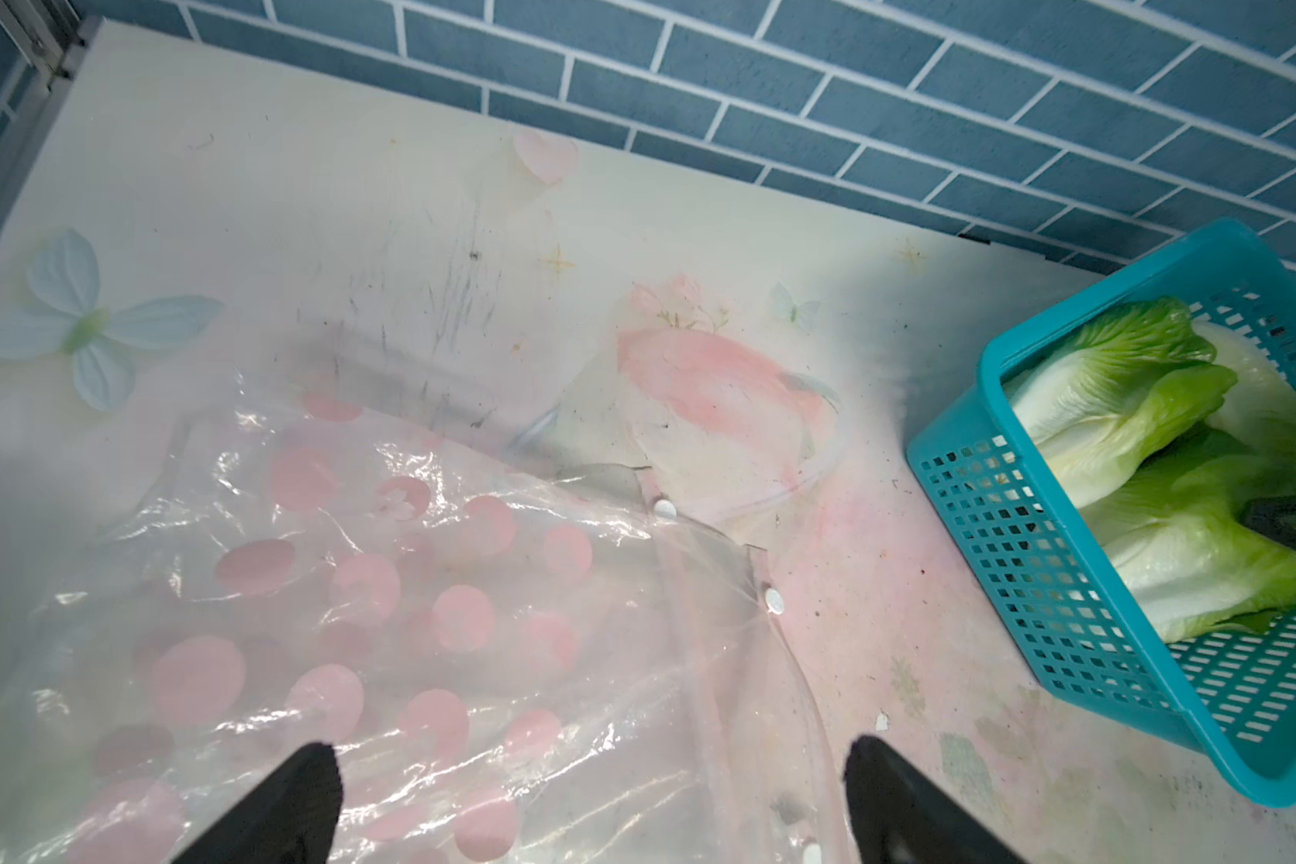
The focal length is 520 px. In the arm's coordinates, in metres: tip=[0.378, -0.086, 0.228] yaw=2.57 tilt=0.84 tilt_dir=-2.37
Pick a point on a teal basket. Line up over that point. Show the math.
Teal basket: at (1028, 565)
Where the gripper would land: (493, 679)
Offset right in the image: about 0.329 m
Offset up in the image: about 0.062 m
Image right, in the arm's axes = (cos(yaw), sin(yaw)) = (cos(2.57), sin(2.57)) = (-0.841, 0.541)
Image up, in the arm's axes = (-sin(yaw), cos(yaw)) = (-0.541, -0.841)
Move = offset right * image right + offset up * image up = 0.329 * (-0.841, 0.541) + 0.062 * (-0.541, -0.841) = (-0.310, 0.126) m
Target = tip + move = (0.378, -0.086) + (-0.310, 0.126) = (0.068, 0.040) m
Distance to move = sqrt((-0.310)^2 + 0.126^2) = 0.335 m
Lined up to begin with (within 0.02 m)? 0.335 >= 0.02, so no
